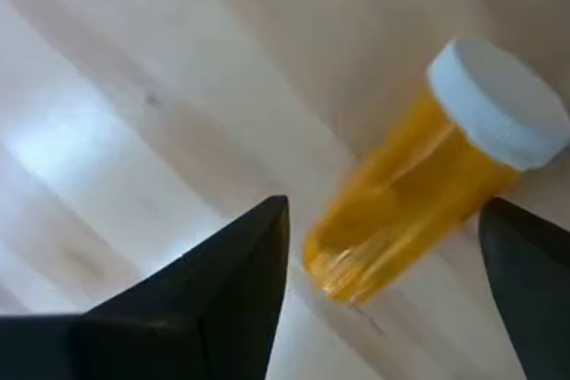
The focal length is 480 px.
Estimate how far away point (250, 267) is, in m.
0.075
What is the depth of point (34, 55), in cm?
13.3
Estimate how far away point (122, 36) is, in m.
0.123
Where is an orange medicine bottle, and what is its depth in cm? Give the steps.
Location: (420, 196)
Opposite edges: (316, 285), (531, 70)
Size in the image = √((531 - 316)² + (285 - 70)²) = 304 px
Physical size ≈ 7.2 cm
Distance = focal length · physical size / size in the image = 480 · 7.2 / 304 = 11.4 cm
